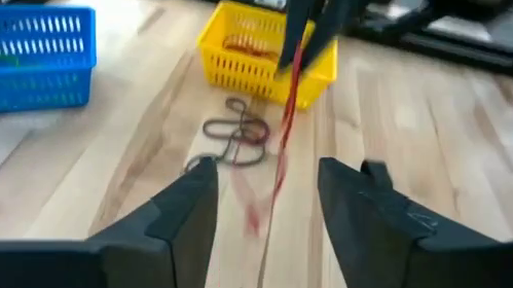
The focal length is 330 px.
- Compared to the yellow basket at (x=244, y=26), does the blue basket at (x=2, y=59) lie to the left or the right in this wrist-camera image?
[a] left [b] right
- [a] left
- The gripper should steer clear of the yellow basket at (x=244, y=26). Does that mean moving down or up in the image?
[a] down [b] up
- [a] down
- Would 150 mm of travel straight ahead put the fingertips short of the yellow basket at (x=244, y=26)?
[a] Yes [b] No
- [a] Yes
